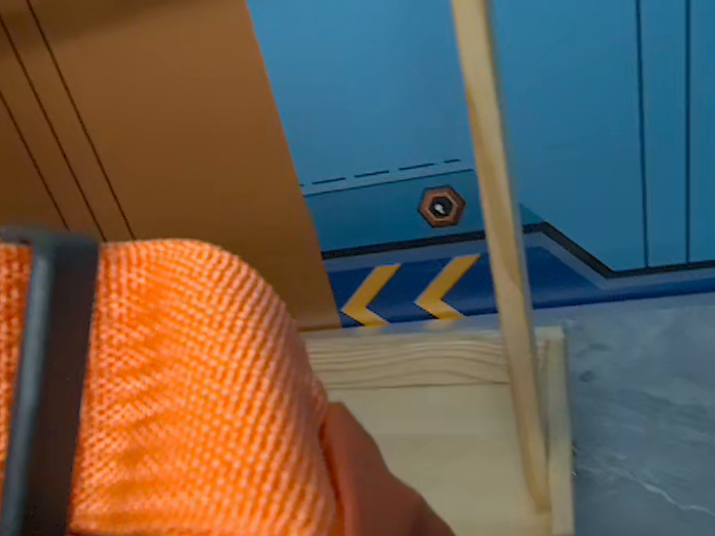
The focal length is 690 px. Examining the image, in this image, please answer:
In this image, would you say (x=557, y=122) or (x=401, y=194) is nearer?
(x=557, y=122)

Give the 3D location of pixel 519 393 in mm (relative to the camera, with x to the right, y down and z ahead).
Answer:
(104, 75, 449)

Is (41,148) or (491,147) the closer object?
(491,147)

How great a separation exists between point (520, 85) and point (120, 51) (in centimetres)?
36.8

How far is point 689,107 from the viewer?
1.949ft

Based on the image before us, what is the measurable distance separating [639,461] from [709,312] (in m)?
0.182

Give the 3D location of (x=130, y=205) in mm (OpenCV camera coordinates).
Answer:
(-242, -63, 734)

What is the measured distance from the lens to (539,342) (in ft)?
1.900

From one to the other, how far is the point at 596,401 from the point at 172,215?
0.452 metres

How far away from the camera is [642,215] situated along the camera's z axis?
2.148ft

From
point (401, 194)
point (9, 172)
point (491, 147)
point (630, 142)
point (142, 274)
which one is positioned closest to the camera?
point (142, 274)

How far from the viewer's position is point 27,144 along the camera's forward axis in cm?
71.3

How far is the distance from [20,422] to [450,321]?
0.675 meters

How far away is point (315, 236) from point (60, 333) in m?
0.635

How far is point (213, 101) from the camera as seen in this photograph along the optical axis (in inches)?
25.82

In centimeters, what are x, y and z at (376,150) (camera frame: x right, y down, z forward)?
(1.7, -10.6, 66.1)

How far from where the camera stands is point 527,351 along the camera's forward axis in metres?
0.431

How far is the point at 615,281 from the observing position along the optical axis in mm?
695

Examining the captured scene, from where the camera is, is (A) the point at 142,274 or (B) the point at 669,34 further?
(B) the point at 669,34

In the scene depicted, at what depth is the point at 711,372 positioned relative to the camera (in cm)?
57.7

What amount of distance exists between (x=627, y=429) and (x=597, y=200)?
20.7cm

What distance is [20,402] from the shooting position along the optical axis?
0.087m

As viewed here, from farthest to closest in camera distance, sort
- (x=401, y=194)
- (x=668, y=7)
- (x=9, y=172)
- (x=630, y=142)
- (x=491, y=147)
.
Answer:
(x=9, y=172) > (x=401, y=194) > (x=630, y=142) > (x=668, y=7) > (x=491, y=147)
